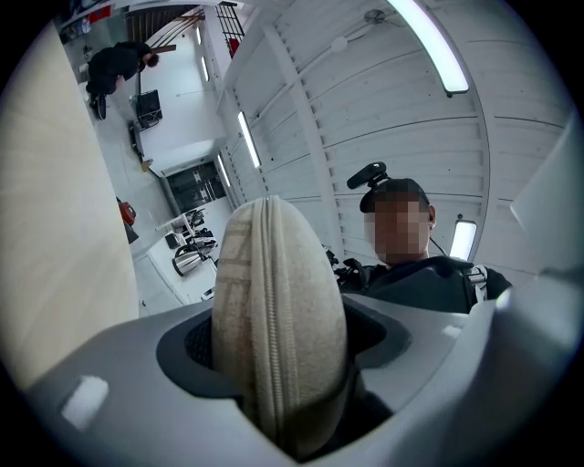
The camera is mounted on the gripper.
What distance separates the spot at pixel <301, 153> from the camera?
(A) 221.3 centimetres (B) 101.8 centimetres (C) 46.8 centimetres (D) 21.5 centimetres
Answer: A
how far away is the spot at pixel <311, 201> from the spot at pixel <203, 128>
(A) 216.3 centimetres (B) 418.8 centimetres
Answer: B
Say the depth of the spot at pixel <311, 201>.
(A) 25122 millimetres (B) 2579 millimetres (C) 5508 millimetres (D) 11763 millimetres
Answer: B
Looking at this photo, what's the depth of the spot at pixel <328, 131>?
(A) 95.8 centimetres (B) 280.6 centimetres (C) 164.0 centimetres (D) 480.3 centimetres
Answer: C
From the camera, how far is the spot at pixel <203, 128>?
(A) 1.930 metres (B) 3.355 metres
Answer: B
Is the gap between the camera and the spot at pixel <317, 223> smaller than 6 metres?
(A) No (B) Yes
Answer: B
